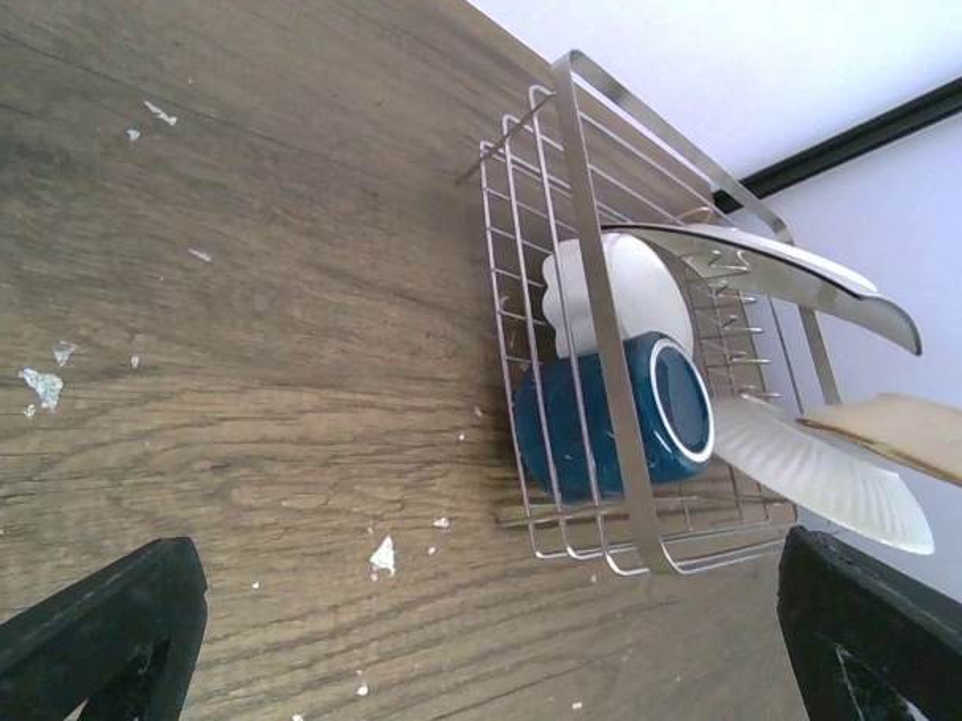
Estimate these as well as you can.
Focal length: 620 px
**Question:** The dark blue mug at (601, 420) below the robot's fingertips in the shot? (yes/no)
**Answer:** No.

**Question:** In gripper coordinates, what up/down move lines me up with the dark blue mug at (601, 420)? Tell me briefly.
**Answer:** Move the gripper 10.2 centimetres down.

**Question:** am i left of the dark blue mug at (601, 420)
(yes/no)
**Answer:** yes

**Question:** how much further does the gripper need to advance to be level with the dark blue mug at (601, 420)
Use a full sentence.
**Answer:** Moving straight along its axis, the tool tip reaches the level of the dark blue mug at (601, 420) after 20.9 centimetres.

